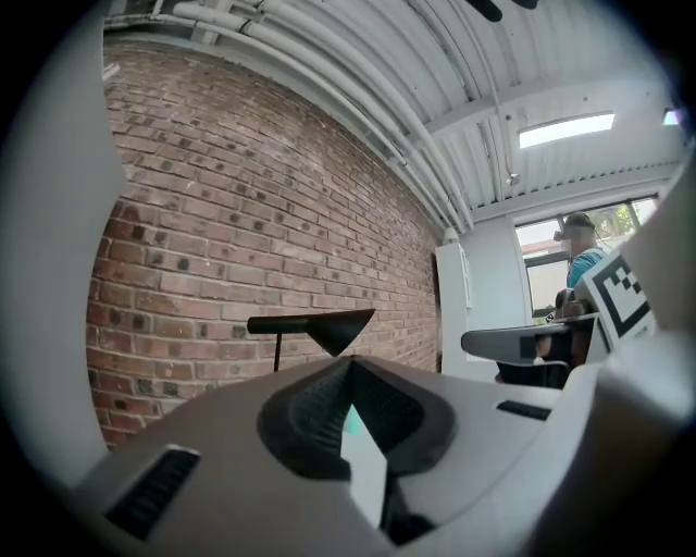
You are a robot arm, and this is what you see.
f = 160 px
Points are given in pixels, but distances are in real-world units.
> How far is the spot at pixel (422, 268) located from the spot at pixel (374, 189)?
approximately 0.82 meters
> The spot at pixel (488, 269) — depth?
approximately 2.07 meters
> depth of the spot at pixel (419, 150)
approximately 1.24 meters
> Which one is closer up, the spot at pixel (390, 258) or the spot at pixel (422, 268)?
the spot at pixel (390, 258)
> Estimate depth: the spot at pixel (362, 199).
approximately 0.94 meters
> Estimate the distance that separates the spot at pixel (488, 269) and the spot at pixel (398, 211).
approximately 1.94 meters
